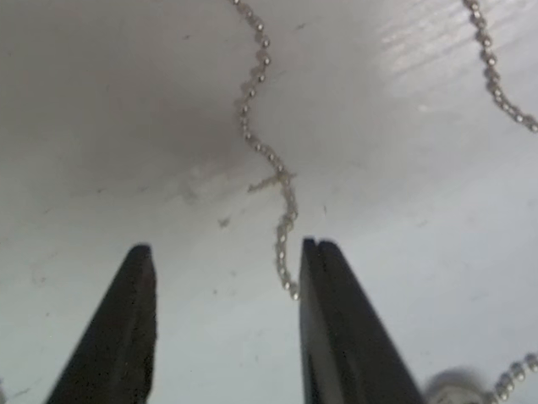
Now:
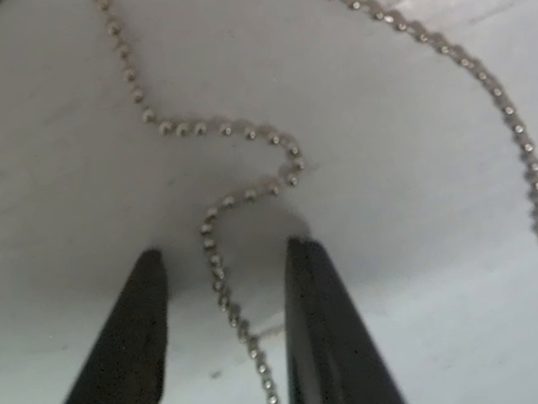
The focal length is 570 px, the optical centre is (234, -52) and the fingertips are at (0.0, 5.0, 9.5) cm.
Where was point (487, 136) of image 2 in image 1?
[442, 1]
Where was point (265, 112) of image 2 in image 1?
out of view
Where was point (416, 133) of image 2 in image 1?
out of view
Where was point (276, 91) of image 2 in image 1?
out of view
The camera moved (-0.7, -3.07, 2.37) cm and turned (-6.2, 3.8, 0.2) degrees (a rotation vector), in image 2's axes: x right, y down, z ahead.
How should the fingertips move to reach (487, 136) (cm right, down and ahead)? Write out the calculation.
Match in image 1: (442, 1)
Lens distortion: small
Without the rotation = (442, 1) rotated by (6.2, -3.8, -0.2) degrees = (399, -62)
Parallax in y = -62 - 136 = -198 px
Pixels from centre = -62 - (-52) = -10 px
Depth = (focal length · move down - pixels from centre · move ahead) / parallax = (570 · (-3.07) - (-10) · 2.37) / (-198) = (-1749.9 - (-23.7)) / (-198) = -1726.2 / (-198) = 8.7 cm
Right of the camera ≈ 3.9 cm
Down from the camera ≈ 2.7 cm
Offset = (right, down, depth) - fingertips = (3.9, 2.7, 8.7) - (0.0, 5.0, 9.5) = (3.9, -2.3, -0.8) cm
Between the fingers? no
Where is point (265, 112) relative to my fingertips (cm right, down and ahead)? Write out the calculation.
Match in image 1: out of view, so can't triangulate
Depth by eye ≈ 8.8 cm
Right of the camera = (x - centre x) · depth / focal length = (265 - 234) · 8.8 / 570 = 0.5 cm
Down from the camera = (y - centre y) · depth / focal length = (112 - (-52)) · 8.8 / 570 = 2.5 cm
Offset = (right, down, depth) - fingertips = (0.5, 2.5, 8.8) - (0.0, 5.0, 9.5) = (0.5, -2.5, -0.7) cm
Between the fingers? no
